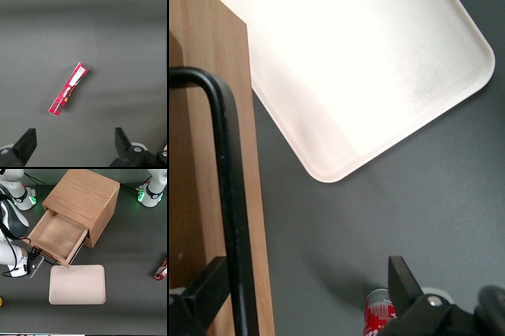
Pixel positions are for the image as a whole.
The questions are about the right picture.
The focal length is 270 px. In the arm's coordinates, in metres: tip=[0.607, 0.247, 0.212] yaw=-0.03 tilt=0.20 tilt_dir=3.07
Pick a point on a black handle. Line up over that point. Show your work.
Black handle: pixel (232, 211)
Spot straight below the gripper: (348, 186)
Offset right in the image ~ -0.024 m
Offset up in the image ~ 0.038 m (measured parallel to the ground, though from here the point appears below the landing spot)
Image right, in the arm's axes = (cos(yaw), sin(yaw)) = (cos(-0.03), sin(-0.03)) = (1.000, -0.030)
Image up, in the arm's axes = (-sin(yaw), cos(yaw)) = (0.030, 1.000)
Move = offset right * image right + offset up * image up = -0.024 * (1.000, -0.030) + 0.038 * (0.030, 1.000) = (-0.023, 0.039) m
Goal = tip + move = (0.607, 0.247) + (-0.023, 0.039) = (0.584, 0.286) m
Length of the move = sqrt((-0.023)**2 + 0.039**2) = 0.045 m
Lined up to begin with (within 0.02 m)? 0.045 >= 0.02, so no
